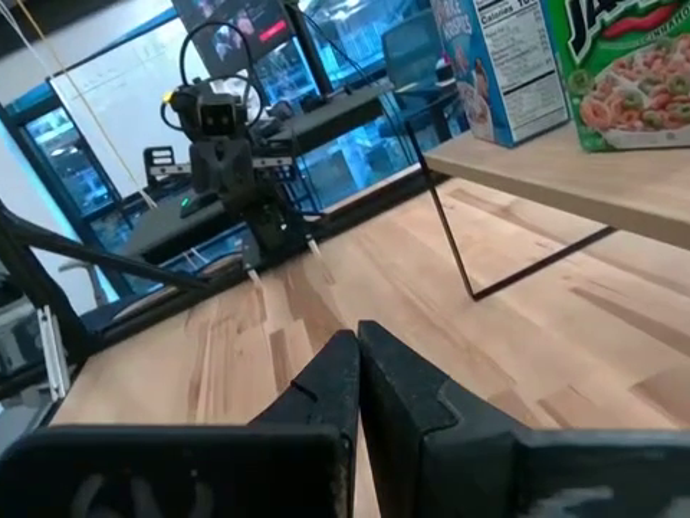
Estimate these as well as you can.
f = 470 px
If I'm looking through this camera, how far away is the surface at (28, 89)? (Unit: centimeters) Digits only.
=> 310.7
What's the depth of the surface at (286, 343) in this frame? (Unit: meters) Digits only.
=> 0.517
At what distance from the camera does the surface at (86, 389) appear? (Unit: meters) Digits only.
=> 0.628
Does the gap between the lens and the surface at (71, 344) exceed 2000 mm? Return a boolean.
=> False
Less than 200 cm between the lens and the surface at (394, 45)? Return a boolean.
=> False
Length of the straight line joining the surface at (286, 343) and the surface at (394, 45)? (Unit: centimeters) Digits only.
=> 341.9
